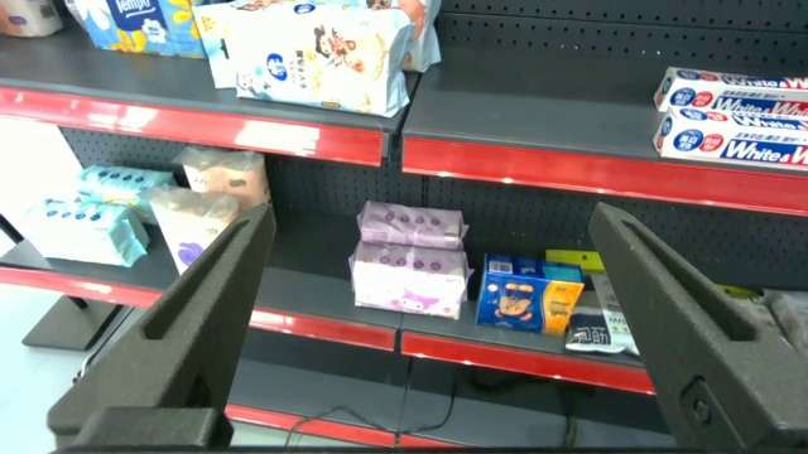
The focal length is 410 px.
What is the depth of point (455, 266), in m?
0.738
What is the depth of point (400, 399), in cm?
101.0
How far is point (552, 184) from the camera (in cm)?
46.5
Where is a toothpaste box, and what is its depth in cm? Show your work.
Position in the image: (736, 138)
Edge pixels: (730, 162), (734, 112)
Size in pixels = √((734 - 730)² + (162 - 112)²) = 50 px
Physical size ≈ 5.2 cm
Distance = focal length · physical size / size in pixels = 410 · 5.2 / 50 = 42.6 cm
